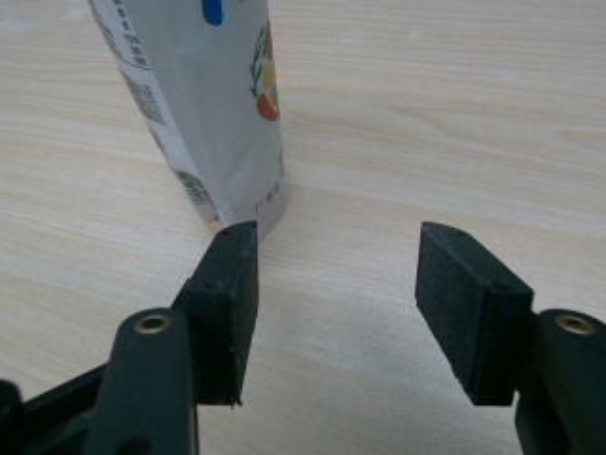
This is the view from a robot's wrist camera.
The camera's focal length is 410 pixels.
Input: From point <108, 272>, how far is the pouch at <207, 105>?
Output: 0.100 m
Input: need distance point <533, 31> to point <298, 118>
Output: 0.172 m
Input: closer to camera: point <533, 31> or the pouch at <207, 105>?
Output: the pouch at <207, 105>
